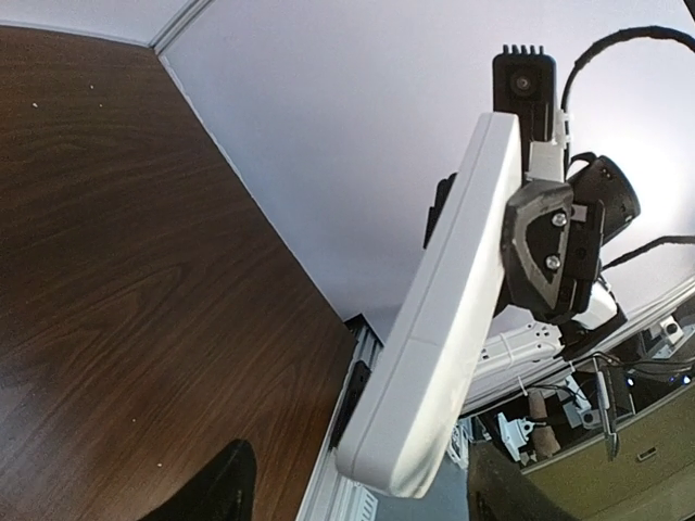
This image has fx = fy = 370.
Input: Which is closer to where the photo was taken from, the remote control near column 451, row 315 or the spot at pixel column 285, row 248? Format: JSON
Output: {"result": "remote control near column 451, row 315"}
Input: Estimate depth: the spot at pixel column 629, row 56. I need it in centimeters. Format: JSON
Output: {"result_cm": 45}
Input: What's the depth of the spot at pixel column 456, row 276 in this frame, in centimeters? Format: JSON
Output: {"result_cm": 9}
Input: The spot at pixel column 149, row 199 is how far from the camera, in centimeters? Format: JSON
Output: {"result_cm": 39}
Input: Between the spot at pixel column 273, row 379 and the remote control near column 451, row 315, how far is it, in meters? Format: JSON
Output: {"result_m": 0.38}
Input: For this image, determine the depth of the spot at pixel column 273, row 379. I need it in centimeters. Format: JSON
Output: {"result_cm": 43}
